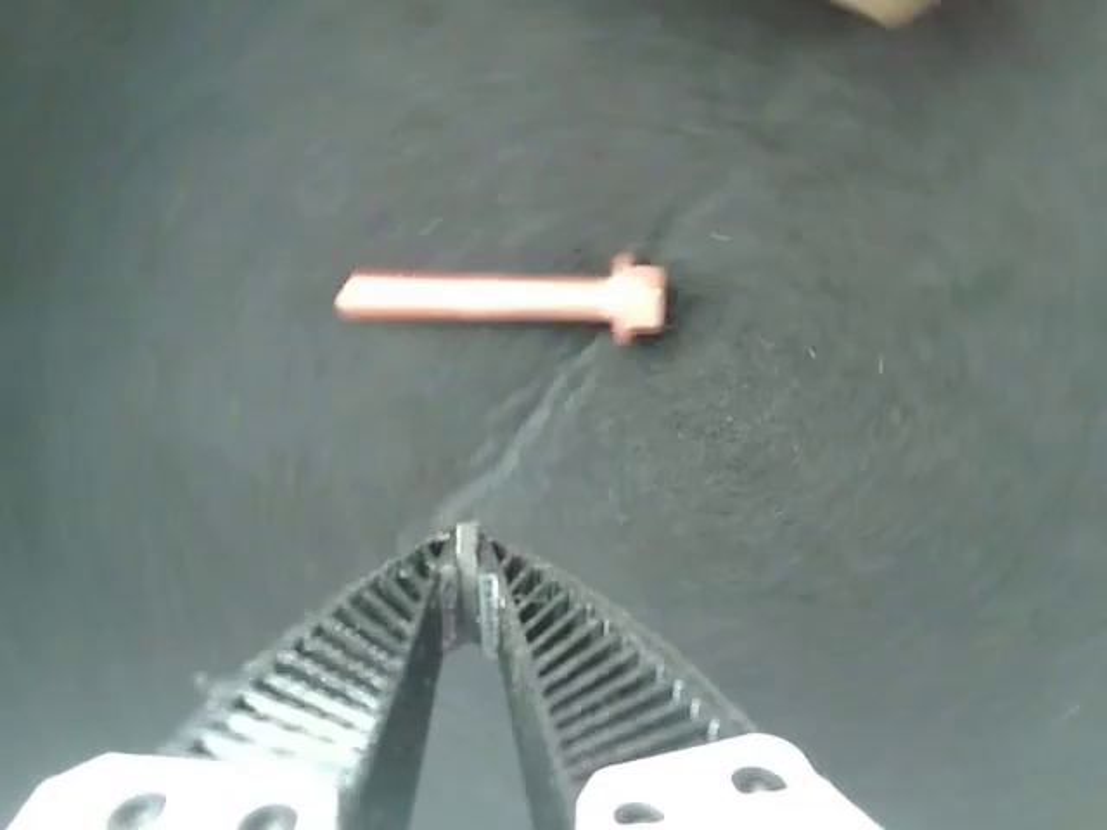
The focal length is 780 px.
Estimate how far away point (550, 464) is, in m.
0.191
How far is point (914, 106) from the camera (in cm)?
15.5
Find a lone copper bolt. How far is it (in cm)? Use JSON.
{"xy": [493, 296], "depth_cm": 17.5}
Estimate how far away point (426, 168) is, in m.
0.167
